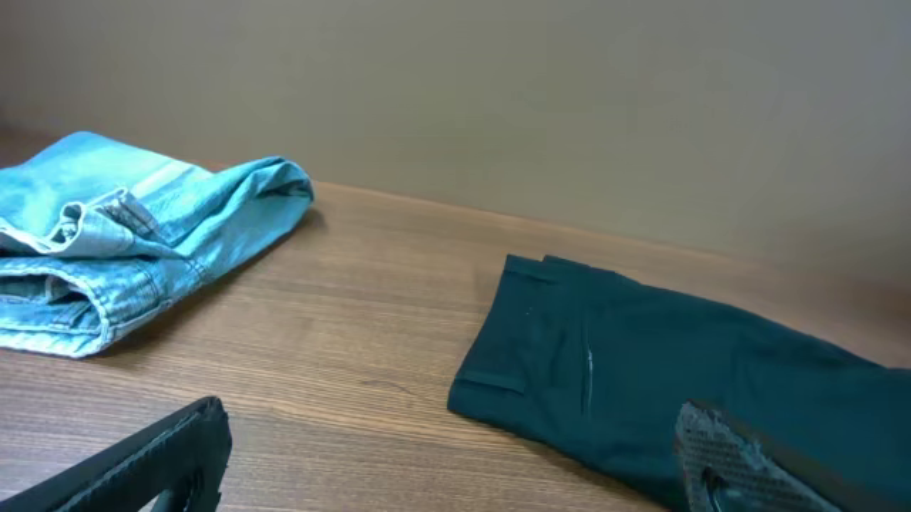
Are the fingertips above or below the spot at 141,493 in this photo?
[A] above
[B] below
A
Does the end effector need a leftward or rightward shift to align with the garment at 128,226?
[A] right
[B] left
B
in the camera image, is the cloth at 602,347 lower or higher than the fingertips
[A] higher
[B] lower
A
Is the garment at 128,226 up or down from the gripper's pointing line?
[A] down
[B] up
A
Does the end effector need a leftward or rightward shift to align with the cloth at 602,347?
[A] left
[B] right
B
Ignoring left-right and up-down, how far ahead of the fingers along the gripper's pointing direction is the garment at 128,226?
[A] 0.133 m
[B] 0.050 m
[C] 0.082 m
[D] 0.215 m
D
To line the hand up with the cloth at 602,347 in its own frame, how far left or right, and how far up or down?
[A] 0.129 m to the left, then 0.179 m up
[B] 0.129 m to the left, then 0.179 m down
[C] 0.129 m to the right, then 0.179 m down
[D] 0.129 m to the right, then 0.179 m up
C
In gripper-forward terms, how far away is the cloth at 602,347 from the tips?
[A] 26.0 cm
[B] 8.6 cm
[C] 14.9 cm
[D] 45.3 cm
A
